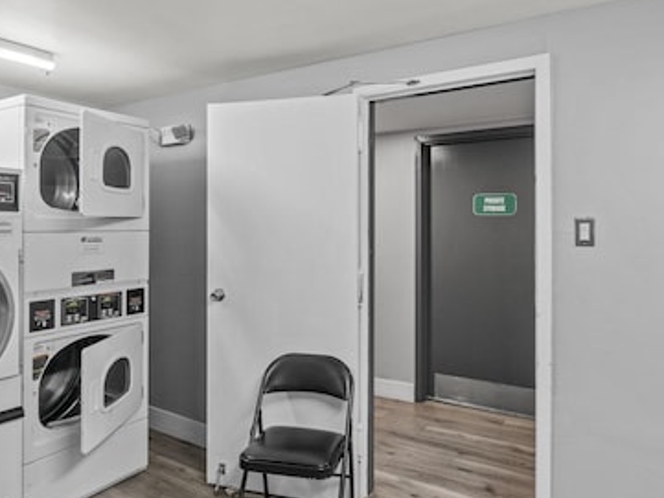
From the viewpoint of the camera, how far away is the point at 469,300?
409cm

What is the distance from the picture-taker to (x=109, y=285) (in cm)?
271

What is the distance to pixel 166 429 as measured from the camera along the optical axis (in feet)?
11.8

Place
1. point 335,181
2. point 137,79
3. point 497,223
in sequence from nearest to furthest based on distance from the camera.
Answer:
point 335,181 → point 137,79 → point 497,223

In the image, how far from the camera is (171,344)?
3.55 m

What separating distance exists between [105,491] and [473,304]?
2.81 m

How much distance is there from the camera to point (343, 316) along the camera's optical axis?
101 inches

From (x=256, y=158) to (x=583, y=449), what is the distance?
200cm

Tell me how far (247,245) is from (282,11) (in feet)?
3.85

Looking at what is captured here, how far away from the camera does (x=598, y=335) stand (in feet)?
6.92

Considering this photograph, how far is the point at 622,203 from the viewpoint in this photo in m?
2.03

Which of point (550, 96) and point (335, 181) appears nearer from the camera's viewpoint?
point (550, 96)

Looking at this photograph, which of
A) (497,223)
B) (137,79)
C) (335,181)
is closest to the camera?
(335,181)

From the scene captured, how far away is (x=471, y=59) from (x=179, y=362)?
2.65 metres

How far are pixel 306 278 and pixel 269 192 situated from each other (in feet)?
1.61

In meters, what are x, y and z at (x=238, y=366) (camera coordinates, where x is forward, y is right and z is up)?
(2.75, -0.50, -0.62)

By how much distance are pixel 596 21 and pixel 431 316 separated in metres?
2.67

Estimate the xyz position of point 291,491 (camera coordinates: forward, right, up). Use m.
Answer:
(2.66, -0.21, -1.24)

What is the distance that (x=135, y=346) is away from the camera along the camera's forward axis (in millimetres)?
2731

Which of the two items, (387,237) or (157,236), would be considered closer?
(157,236)

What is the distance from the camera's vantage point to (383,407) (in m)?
4.10

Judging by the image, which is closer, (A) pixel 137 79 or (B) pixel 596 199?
(B) pixel 596 199

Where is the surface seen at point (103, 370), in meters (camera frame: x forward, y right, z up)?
(2.47, -1.10, -0.58)
